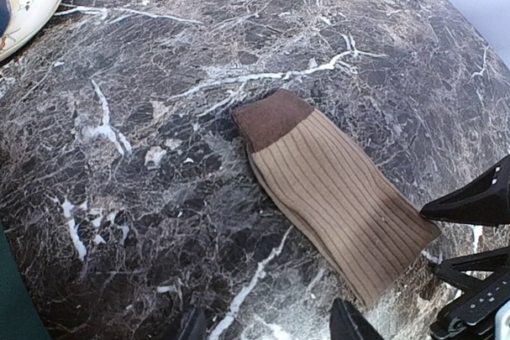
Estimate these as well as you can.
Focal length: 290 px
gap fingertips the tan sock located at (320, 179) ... 11.5 cm
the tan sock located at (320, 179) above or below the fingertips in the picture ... above
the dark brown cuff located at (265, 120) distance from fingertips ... 13.1 cm
